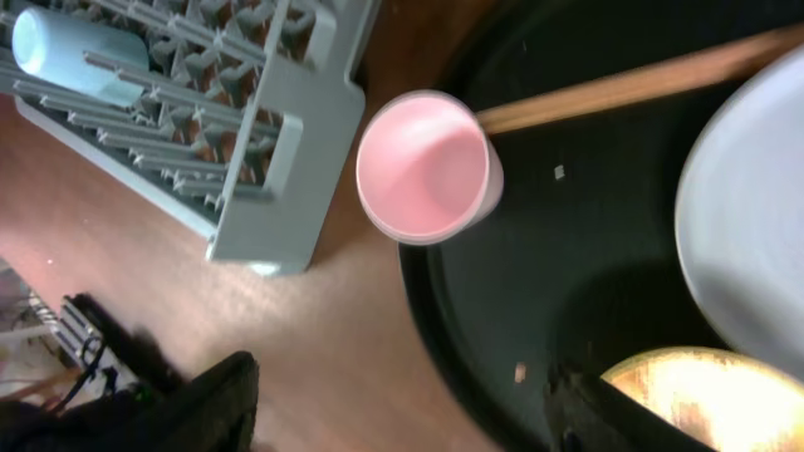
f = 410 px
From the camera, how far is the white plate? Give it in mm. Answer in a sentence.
In camera coordinates, the white plate has a depth of 221 millimeters.
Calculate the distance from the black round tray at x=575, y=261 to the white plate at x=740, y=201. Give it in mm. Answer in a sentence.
As the crow flies, the black round tray at x=575, y=261 to the white plate at x=740, y=201 is 91 millimeters.
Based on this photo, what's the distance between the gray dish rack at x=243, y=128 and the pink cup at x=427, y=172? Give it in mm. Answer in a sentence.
The direct distance between the gray dish rack at x=243, y=128 and the pink cup at x=427, y=172 works out to 119 millimeters.
